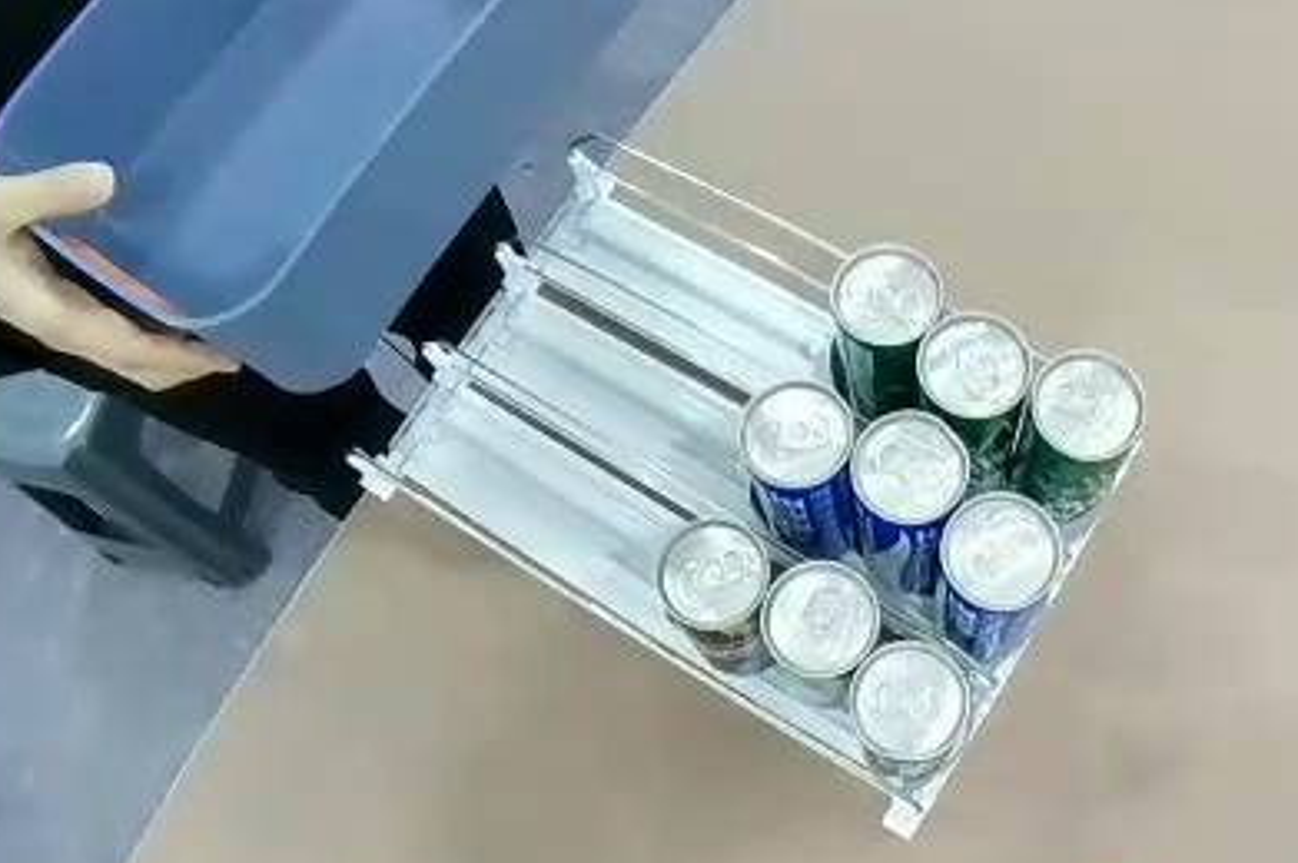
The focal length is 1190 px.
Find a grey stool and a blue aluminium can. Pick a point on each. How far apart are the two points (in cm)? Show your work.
Grey stool: pixel (68, 443), depth ≈ 128.2 cm
Blue aluminium can: pixel (907, 459), depth ≈ 51.2 cm
Offset in the image plane ≈ 90.3 cm
Depth offset = 128.2 - 51.2 = 77.0 cm
Straight-line distance = √(offset in the image plane² + depth offset²) = √(90.3² + 77.0²) = 118.7 cm
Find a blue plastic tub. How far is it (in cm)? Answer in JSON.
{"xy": [333, 44], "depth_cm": 52.7}
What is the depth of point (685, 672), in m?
0.644
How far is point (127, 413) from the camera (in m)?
1.362
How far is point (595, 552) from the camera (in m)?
0.662
